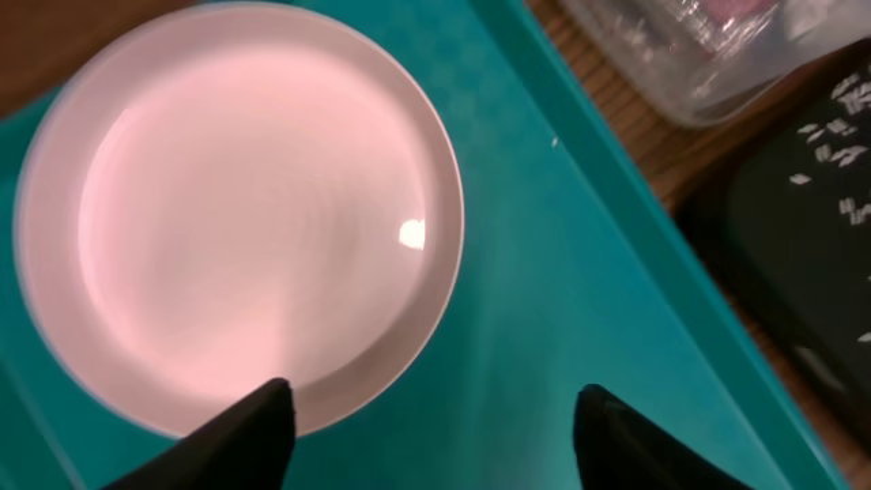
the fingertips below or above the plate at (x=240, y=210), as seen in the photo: Below
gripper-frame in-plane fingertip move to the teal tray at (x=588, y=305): Right by 0.072 meters / down by 0.044 meters
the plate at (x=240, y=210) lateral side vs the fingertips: Left
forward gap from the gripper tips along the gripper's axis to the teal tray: 0.104 meters
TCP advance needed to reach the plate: 0.119 meters
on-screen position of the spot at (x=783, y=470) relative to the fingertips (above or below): Below
